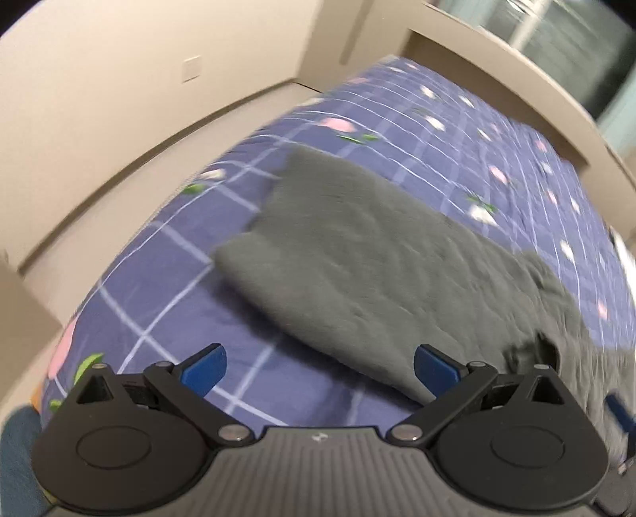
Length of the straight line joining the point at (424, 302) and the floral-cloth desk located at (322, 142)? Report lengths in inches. Not visible
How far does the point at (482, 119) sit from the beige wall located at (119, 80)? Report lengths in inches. 44.6
